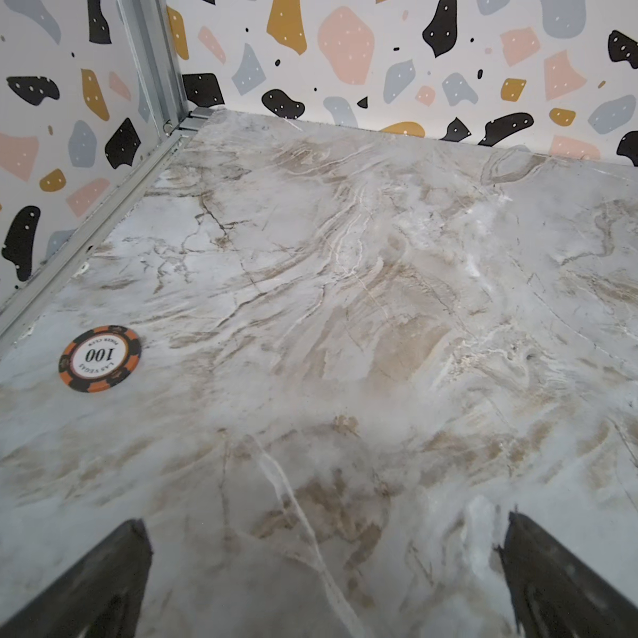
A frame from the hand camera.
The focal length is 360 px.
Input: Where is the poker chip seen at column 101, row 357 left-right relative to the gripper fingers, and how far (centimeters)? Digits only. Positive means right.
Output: -12.1
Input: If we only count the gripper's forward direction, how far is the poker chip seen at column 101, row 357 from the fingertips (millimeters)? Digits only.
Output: 105
